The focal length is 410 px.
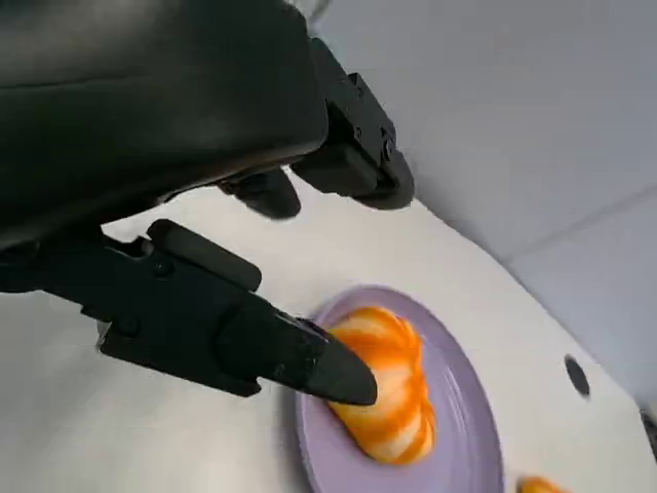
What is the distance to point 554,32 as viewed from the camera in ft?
1.283

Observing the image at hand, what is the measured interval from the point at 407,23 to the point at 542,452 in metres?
0.468

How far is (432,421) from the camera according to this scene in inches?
10.92

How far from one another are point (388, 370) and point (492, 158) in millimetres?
333

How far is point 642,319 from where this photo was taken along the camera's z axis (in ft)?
1.766

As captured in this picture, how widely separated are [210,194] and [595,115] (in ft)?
1.305

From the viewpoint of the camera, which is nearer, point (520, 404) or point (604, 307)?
point (520, 404)

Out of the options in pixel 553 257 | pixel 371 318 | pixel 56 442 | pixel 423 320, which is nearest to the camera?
pixel 56 442

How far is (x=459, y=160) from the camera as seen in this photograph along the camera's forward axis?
19.69 inches

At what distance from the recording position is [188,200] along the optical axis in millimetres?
277

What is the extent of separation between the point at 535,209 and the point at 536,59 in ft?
0.580

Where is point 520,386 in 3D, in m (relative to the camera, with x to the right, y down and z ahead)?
(0.204, 0.152, 0.439)

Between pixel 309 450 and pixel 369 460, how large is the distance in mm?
63

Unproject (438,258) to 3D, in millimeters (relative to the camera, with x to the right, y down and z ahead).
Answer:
(119, 12, 461)

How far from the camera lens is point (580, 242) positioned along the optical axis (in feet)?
1.651

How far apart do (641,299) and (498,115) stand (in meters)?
0.312

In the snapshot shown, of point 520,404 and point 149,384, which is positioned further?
point 520,404

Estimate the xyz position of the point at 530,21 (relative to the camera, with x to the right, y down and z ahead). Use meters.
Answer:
(0.192, -0.224, 0.392)

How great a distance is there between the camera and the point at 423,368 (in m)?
0.336

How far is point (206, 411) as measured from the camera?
0.218 meters

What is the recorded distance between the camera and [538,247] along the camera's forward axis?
0.528m

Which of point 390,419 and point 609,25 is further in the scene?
point 609,25

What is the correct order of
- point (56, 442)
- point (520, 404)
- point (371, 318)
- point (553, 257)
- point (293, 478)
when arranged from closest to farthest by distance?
point (56, 442)
point (293, 478)
point (371, 318)
point (520, 404)
point (553, 257)
